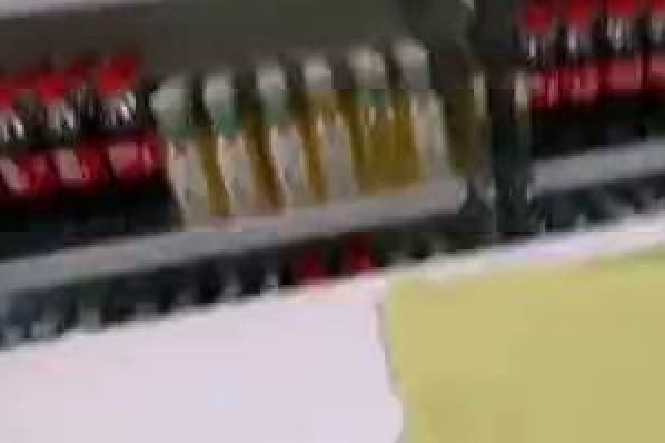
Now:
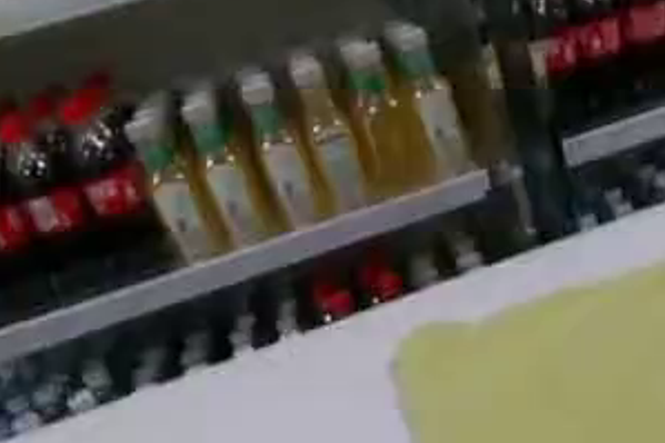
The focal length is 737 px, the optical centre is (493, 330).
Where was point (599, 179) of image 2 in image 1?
[571, 206]
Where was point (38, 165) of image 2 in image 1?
[69, 123]
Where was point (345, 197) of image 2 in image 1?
[337, 187]
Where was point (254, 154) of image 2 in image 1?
[261, 139]
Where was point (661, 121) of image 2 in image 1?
[628, 161]
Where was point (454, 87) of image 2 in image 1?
[447, 105]
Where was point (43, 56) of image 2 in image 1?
[82, 26]
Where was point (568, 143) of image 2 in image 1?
[539, 168]
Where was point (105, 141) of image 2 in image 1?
[130, 109]
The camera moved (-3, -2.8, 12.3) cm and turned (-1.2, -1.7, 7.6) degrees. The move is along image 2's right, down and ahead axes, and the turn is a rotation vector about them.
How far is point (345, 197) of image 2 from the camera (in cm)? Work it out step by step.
Same point in image 1: (337, 187)
Lens distortion: small
Corrected for the turn = (337, 187) rotated by (1.2, 1.7, -7.6) degrees = (341, 192)
Disparity in y = 192 - 197 = -5 px, too small to triangulate
Depth ≈ 99.0 cm
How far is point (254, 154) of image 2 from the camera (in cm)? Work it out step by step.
Same point in image 1: (261, 139)
Lens distortion: small
Corrected for the turn = (261, 139) rotated by (1.2, 1.7, -7.6) degrees = (260, 155)
Disparity in x = 260 - 254 = 6 px, too small to triangulate
Depth ≈ 96.7 cm
